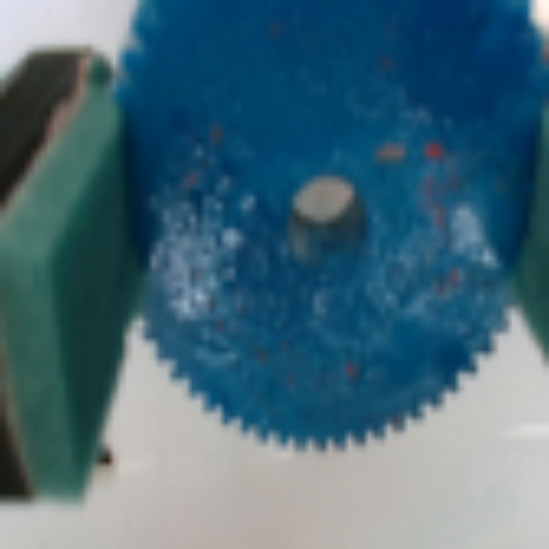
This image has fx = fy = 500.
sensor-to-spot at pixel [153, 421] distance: 356 millimeters
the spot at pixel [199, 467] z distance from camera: 374 millimeters
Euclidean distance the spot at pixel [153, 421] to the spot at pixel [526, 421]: 304 millimeters
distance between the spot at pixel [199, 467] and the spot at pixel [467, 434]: 220 millimeters
